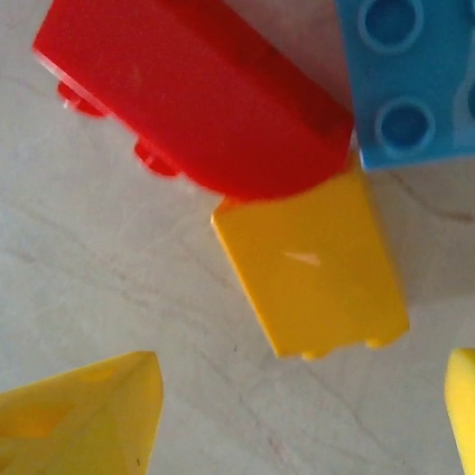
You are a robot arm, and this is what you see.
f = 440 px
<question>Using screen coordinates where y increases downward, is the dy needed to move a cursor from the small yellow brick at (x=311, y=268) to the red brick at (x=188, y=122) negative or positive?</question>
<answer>negative</answer>
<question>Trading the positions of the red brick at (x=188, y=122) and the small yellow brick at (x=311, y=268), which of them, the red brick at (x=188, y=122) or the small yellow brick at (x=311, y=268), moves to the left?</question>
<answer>the small yellow brick</answer>
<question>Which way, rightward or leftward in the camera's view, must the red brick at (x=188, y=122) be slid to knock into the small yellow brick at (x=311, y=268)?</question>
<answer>rightward</answer>
